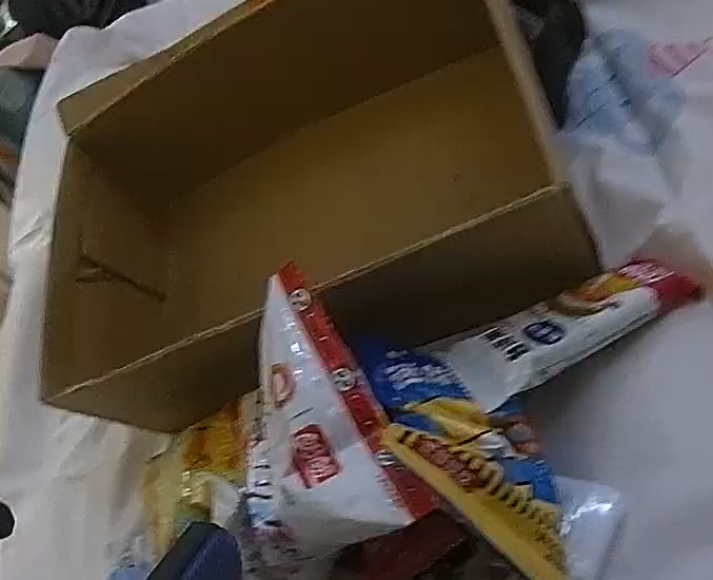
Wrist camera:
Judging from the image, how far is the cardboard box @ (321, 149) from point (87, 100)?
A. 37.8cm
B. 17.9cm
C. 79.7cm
B

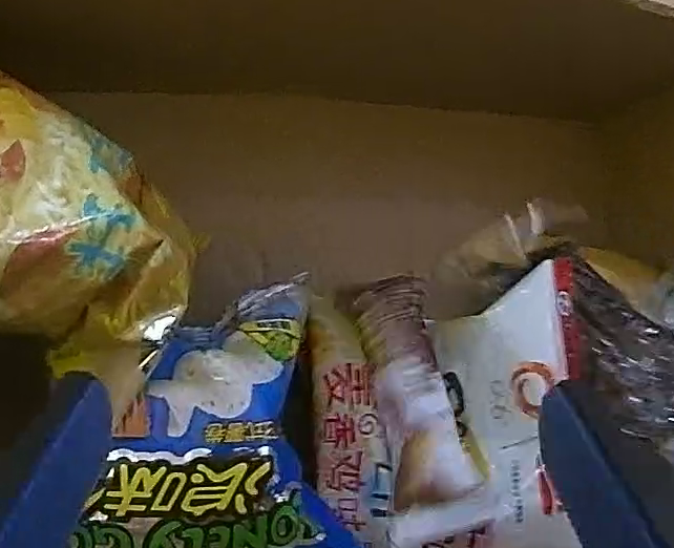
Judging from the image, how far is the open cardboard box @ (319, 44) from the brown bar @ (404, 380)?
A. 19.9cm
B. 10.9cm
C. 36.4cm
B

